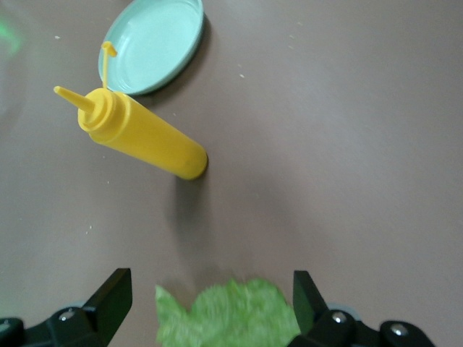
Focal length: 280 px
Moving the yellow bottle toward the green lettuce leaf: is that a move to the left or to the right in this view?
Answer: Right
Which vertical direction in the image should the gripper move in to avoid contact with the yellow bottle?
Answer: Down
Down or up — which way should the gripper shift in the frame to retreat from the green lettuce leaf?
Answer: Up
